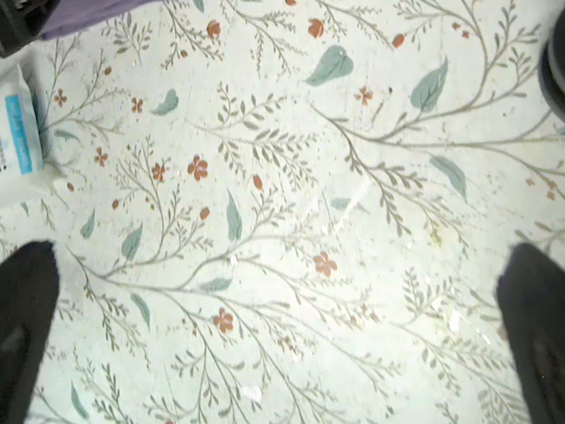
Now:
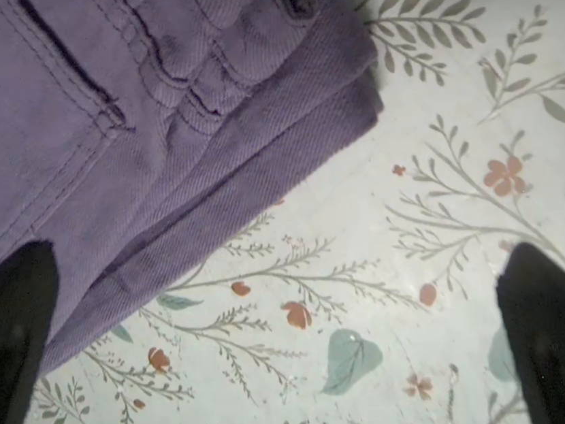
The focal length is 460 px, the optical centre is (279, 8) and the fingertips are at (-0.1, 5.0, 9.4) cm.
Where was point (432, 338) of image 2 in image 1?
[386, 68]
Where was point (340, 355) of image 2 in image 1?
[327, 61]
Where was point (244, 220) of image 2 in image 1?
out of view
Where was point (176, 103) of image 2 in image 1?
out of view
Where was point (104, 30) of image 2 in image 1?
out of view
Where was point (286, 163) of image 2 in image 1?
out of view
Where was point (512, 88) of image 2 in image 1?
out of view
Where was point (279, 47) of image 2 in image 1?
out of view
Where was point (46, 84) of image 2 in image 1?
out of view
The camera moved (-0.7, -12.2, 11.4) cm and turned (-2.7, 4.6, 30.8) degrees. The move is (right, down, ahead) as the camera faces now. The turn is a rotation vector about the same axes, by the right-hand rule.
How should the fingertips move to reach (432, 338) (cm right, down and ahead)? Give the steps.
In image 1: (386, 68)
Lens distortion: small
With the camera's turn undone = (386, 68) rotated by (2.7, -4.6, -30.8) degrees = (359, -6)
Parallax in y = -6 − 338 = -344 px
Pixels from centre = -6 − 8 = -14 px
Depth = (focal length × move down − pixels from centre × move ahead) ÷ parallax = (460 × (-12.2) − (-14) × 11.4) ÷ (-344) = (-5612 − (-159.6)) ÷ (-344) = -5452.4 ÷ (-344) = 15.8 cm
Right of the camera ≈ 5.3 cm
Down from the camera ≈ 10.7 cm
Offset = (right, down, depth) − fingertips = (5.3, 10.7, 15.8) − (-0.1, 5.0, 9.4) = (5.4, 5.7, 6.4) cm
Between the fingers? no
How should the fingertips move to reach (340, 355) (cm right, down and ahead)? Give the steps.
In image 1: (327, 61)
Lens distortion: small
With the camera's turn undone = (327, 61) rotated by (2.7, -4.6, -30.8) degrees = (306, 18)
Parallax in y = 18 − 355 = -337 px
Pixels from centre = 18 − 8 = 10 px
Depth = (focal length × move down − pixels from centre × move ahead) ÷ parallax = (460 × (-12.2) − 10 × 11.4) ÷ (-337) = (-5612 − 114) ÷ (-337) = -5726 ÷ (-337) = 17.0 cm
Right of the camera ≈ 2.3 cm
Down from the camera ≈ 12.1 cm
Offset = (right, down, depth) − fingertips = (2.3, 12.1, 17.0) − (-0.1, 5.0, 9.4) = (2.4, 7.1, 7.6) cm
Between the fingers? no
